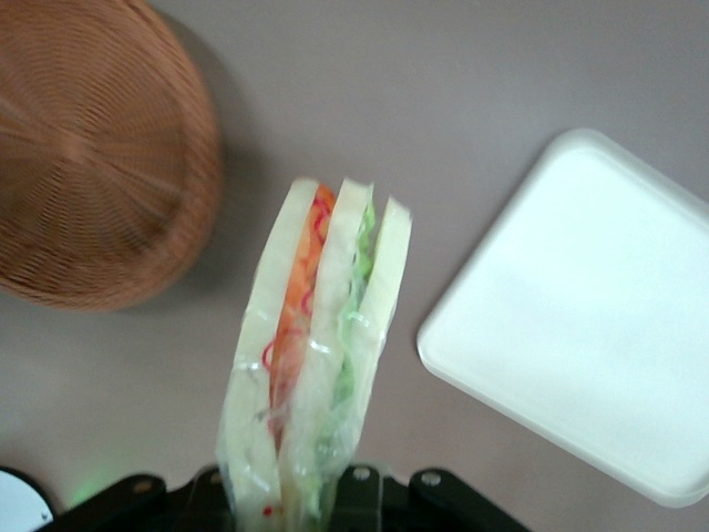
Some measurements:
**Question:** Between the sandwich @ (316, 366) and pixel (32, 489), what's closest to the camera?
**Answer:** the sandwich @ (316, 366)

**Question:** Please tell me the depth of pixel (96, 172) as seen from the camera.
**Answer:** 40.4 cm

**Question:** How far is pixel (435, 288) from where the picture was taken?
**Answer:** 43.6 cm

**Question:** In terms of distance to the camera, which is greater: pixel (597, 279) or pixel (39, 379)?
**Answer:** pixel (39, 379)

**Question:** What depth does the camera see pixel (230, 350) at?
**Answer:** 46.8 cm

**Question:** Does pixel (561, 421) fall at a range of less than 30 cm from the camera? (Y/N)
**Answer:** N

